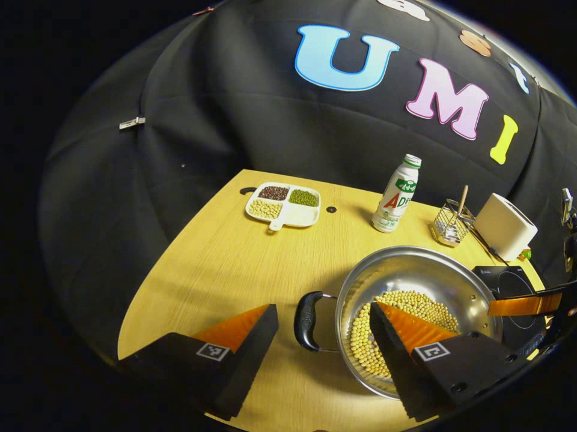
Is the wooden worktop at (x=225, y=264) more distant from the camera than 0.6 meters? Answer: no
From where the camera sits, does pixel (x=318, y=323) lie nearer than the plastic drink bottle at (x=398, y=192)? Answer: yes
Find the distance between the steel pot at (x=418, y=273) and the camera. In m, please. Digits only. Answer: 0.260
